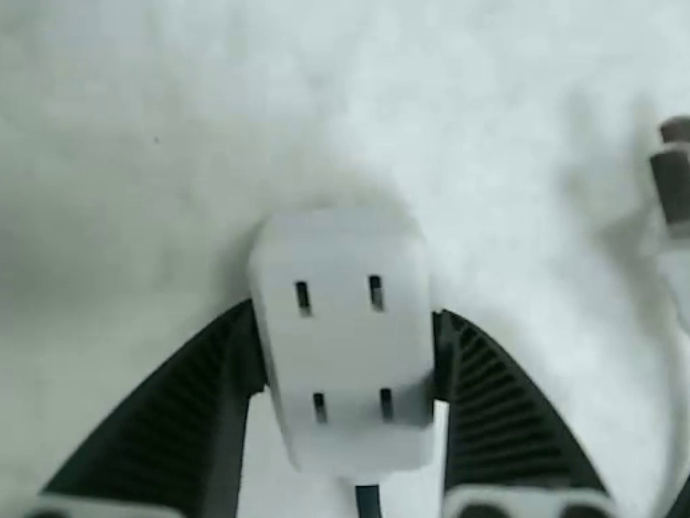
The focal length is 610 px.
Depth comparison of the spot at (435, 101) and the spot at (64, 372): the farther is the spot at (64, 372).
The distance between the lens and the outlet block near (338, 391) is 4.5 inches.
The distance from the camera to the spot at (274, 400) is 4.7 inches.
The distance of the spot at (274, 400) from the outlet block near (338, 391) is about 0.5 inches.
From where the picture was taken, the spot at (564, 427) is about 3.5 inches away.
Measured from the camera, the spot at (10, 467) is 5.8 inches away.
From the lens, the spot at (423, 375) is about 4.4 inches away.
